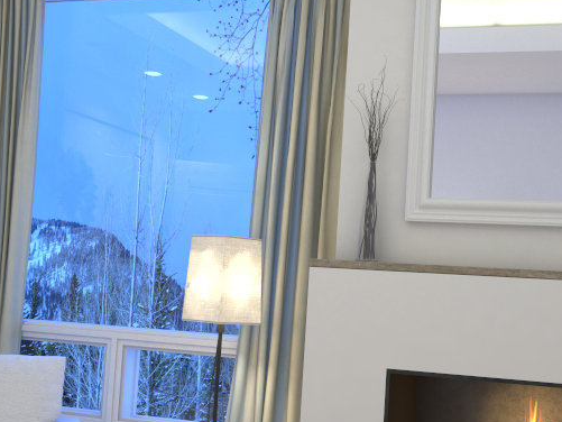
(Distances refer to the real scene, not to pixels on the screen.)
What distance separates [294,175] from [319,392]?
0.94m

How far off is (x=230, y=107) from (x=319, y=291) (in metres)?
1.13

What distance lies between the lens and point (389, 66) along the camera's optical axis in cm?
350

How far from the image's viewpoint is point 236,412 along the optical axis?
12.8 feet

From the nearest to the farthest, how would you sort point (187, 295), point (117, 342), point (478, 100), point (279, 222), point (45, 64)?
1. point (478, 100)
2. point (187, 295)
3. point (279, 222)
4. point (117, 342)
5. point (45, 64)

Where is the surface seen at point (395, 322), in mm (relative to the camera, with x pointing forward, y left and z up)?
(3303, -381, -372)

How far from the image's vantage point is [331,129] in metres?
3.88

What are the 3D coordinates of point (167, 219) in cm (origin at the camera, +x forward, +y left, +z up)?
(426, 49, -4)

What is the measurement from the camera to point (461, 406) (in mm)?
3651

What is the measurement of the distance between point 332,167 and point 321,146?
100mm

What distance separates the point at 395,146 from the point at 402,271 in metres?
0.45

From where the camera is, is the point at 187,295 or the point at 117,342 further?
the point at 117,342

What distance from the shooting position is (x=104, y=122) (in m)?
4.41

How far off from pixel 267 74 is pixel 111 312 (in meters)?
1.24

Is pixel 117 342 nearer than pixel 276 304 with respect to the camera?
No

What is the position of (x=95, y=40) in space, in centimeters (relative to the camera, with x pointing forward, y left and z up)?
(447, 83, 76)

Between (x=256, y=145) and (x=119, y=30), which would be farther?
(x=119, y=30)

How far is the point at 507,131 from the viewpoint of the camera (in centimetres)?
333

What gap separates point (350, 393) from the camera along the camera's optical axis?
333cm

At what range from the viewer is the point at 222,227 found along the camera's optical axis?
4.17m

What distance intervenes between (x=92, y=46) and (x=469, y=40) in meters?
1.84

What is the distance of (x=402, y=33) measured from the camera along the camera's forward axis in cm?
350

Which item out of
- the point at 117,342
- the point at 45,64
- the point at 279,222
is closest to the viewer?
the point at 279,222
